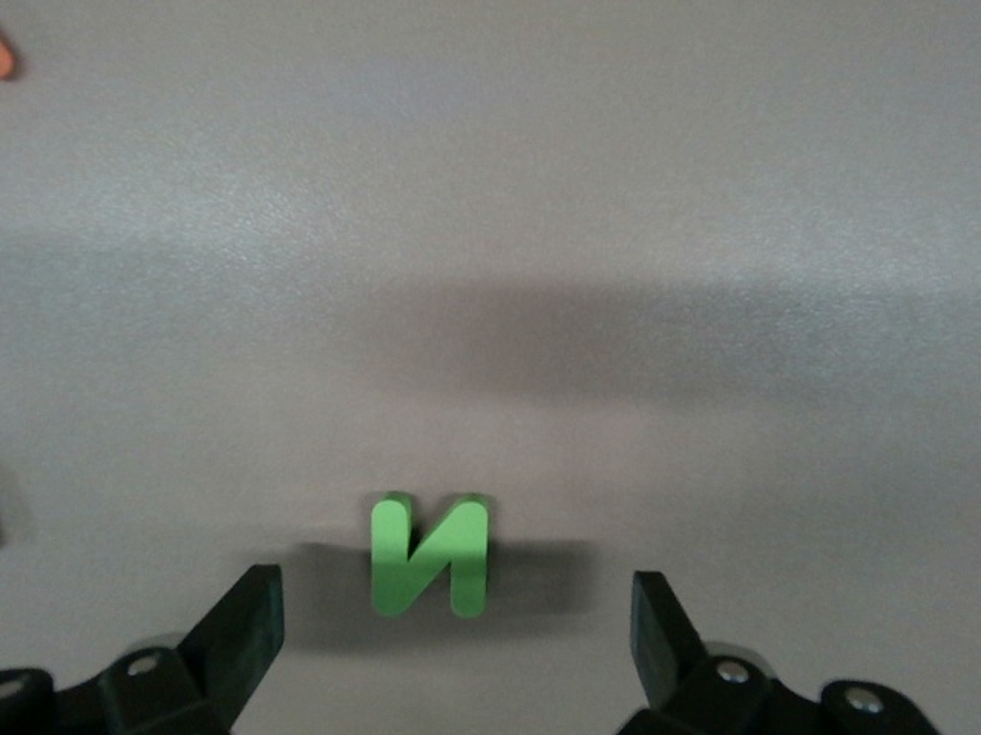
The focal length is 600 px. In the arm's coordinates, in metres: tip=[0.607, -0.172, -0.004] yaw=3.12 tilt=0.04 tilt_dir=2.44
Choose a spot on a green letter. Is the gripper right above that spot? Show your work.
Green letter: pixel (457, 539)
Where the gripper would land: (458, 598)
Gap right in the picture ≈ 0.001 m
Gap up in the picture ≈ 0.020 m
Picture right, in the arm's axes = (cos(yaw), sin(yaw)) = (cos(3.12), sin(3.12)) = (-1.000, 0.022)
Picture up, in the arm's axes = (-sin(yaw), cos(yaw)) = (-0.022, -1.000)
Move = gap right × picture right + gap up × picture up = 0.001 × (-1.000, 0.022) + 0.020 × (-0.022, -1.000) = (-0.001, -0.020) m
Goal = tip + move = (0.607, -0.172) + (-0.001, -0.020) = (0.606, -0.192) m
Distance to move = √((-0.001)² + (-0.020)²) = 0.02002 m
Lined up (within 0.02 m)? 0.02002 ≥ 0.02, so no
